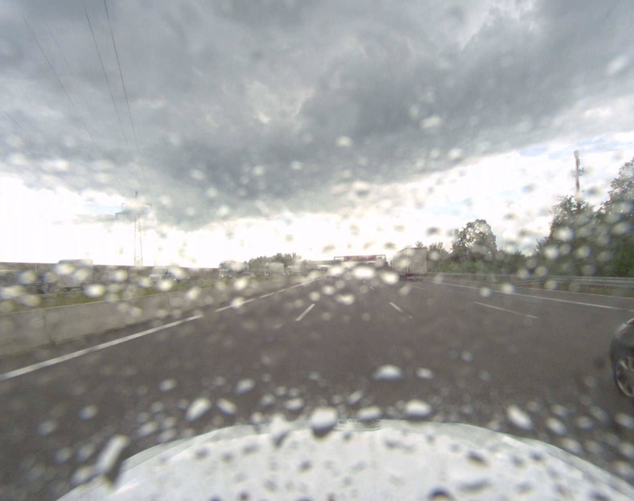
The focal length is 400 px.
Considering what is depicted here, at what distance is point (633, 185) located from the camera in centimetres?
4160

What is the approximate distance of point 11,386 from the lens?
230 inches

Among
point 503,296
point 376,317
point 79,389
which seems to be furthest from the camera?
point 503,296

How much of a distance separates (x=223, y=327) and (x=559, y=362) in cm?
838

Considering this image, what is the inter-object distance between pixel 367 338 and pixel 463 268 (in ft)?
213

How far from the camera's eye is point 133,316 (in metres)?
12.6

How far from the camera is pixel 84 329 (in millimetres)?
10165

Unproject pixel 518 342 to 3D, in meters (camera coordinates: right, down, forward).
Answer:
(4.00, 1.80, 7.69)

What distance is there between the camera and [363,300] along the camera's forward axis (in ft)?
63.0

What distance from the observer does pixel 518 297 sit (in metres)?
19.6

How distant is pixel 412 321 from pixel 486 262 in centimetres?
7278

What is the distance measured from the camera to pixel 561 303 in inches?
610

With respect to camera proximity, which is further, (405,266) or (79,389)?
(405,266)

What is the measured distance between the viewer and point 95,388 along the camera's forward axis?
552 cm

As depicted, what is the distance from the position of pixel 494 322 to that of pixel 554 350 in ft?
13.1

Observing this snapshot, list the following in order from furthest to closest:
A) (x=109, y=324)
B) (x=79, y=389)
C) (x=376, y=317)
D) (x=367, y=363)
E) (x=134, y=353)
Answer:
(x=376, y=317) > (x=109, y=324) > (x=134, y=353) > (x=367, y=363) > (x=79, y=389)

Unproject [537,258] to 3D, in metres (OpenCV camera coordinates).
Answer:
(28.28, 1.07, 50.10)

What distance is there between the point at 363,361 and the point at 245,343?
3.09 meters

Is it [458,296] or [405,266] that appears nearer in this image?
[458,296]

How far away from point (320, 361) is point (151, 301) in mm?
9048

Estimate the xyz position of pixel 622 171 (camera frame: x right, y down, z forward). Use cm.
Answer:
(3381, -858, 4306)

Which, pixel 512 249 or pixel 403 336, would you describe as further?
pixel 512 249

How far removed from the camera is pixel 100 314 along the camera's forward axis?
36.1ft
